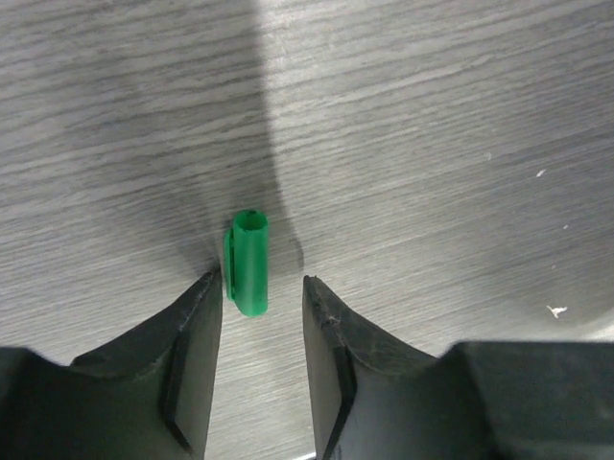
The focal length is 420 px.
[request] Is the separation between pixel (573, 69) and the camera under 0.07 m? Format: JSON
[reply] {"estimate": false}
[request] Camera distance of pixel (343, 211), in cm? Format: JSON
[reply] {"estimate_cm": 14.4}
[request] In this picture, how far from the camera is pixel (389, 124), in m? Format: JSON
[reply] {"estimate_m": 0.125}
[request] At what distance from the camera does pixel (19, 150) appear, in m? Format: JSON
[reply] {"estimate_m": 0.095}
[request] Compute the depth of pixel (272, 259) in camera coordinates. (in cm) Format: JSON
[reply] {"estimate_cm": 14.9}
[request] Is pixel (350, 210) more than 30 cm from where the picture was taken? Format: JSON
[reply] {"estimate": false}
